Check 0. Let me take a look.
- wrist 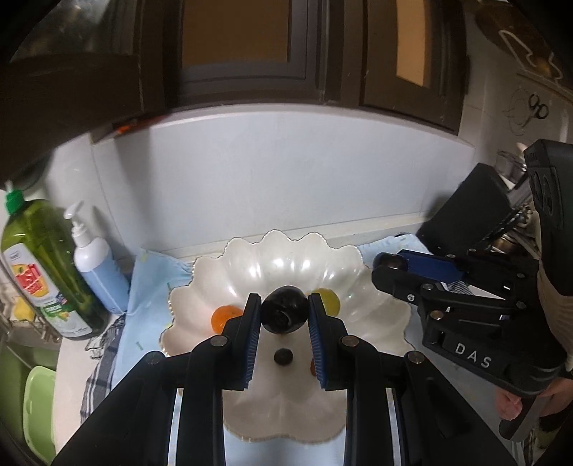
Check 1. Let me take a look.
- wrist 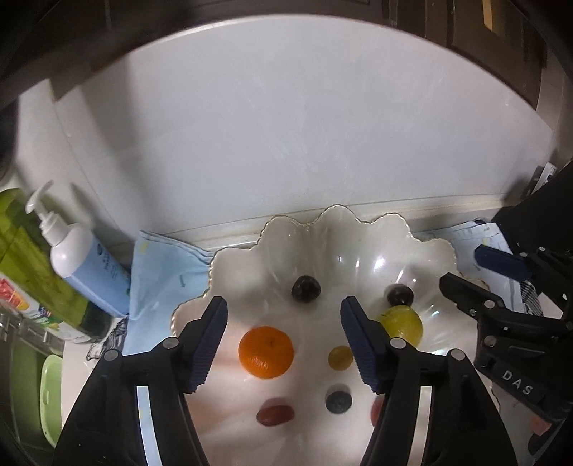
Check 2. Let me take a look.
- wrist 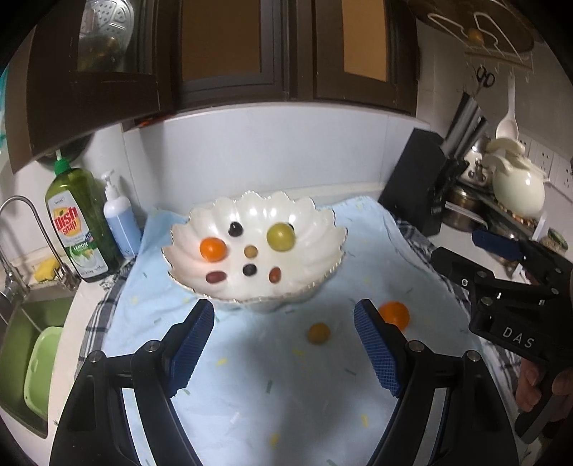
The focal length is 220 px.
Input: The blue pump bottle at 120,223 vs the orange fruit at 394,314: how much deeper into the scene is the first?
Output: 3.2 inches
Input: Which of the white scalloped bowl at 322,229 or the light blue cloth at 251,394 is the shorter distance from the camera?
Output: the light blue cloth
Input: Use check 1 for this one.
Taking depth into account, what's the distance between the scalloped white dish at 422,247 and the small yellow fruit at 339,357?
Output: 5.2 inches
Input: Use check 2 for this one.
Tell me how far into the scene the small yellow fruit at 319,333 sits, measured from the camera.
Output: 9.5 inches
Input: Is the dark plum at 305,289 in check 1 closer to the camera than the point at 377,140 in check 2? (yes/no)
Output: yes
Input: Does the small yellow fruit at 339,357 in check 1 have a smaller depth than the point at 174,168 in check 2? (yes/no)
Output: yes
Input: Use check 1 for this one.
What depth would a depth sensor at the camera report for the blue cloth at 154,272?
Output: 8.2 inches
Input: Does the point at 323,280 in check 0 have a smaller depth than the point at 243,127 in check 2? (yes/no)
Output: yes
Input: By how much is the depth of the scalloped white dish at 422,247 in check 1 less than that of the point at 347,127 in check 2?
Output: 9.3 inches
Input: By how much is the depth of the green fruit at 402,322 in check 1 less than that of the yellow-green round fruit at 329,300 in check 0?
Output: 4.3 inches
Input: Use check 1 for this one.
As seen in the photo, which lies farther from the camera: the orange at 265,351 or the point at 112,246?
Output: the point at 112,246
